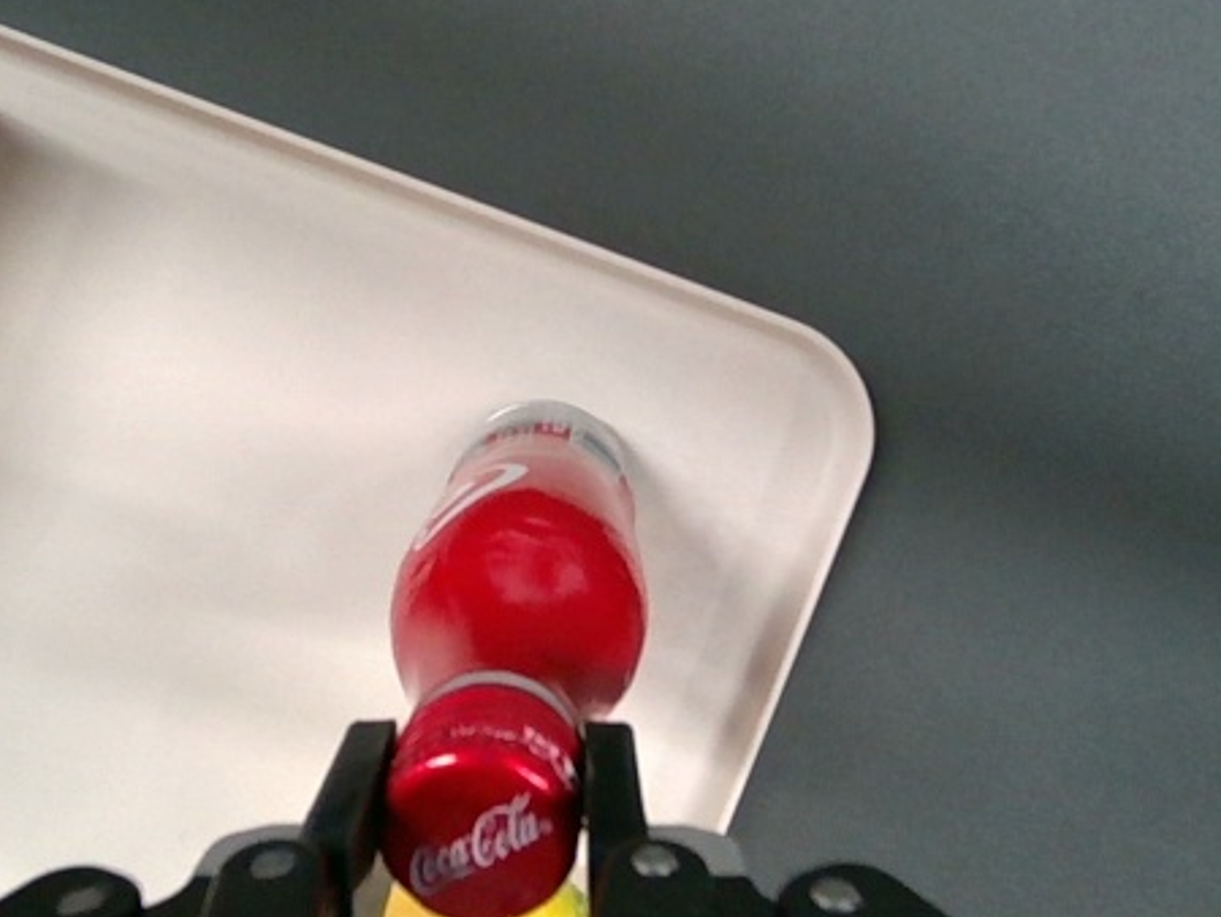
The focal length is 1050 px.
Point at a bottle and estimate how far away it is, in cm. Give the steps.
Location: (519, 581)
Endpoints: (398, 657), (636, 666)
Size in the image = sqrt((636 - 398)^2 + (666 - 657)^2) = 238 px
True size: about 4.4 cm
Depth = focal length * true size / size in the image = 1050 * 4.4 / 238 = 19.4 cm
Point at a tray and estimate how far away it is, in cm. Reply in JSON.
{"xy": [188, 354], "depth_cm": 32.8}
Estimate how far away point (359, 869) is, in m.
0.130
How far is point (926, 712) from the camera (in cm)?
31.4
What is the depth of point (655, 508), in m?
0.318
